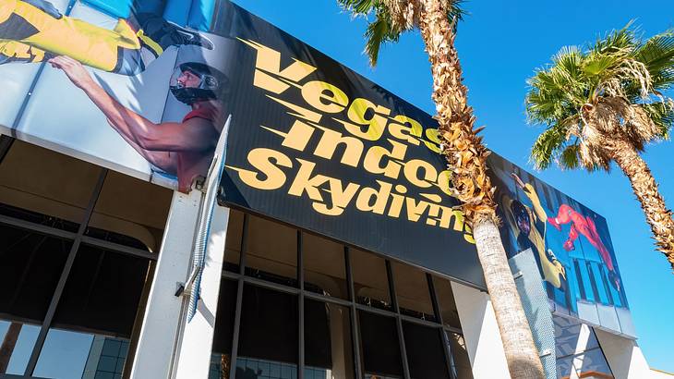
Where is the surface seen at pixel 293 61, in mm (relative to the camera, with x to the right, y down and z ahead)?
(-749, -2184, 7133)

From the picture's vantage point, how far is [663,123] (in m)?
10.9

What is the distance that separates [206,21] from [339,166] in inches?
117

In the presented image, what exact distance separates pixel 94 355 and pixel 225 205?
9.78ft

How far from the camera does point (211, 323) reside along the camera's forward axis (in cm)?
436

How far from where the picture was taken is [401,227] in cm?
721

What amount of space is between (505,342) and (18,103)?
5.72 metres

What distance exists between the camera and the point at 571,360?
41.8ft

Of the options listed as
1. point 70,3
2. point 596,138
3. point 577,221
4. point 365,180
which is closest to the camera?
point 70,3

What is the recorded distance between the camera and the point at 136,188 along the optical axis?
765cm

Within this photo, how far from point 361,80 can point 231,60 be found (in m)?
2.81

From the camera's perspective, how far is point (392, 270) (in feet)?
33.1

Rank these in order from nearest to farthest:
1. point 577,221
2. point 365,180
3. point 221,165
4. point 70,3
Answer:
point 221,165 → point 70,3 → point 365,180 → point 577,221

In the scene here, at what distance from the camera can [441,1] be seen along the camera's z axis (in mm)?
7340

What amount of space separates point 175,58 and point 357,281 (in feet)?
23.1

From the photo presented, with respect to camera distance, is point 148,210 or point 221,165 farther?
point 148,210

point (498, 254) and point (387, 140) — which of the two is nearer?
point (498, 254)

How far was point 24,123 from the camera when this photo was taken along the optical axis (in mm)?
4273

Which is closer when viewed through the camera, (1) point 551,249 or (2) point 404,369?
(2) point 404,369

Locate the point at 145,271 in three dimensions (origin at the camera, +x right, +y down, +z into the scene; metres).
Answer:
(-3.31, 1.41, 7.22)

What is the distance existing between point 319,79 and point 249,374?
5.50 meters

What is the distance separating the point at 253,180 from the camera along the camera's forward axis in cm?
559

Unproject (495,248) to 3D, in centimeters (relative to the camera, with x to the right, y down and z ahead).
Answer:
(192, 71, 507)
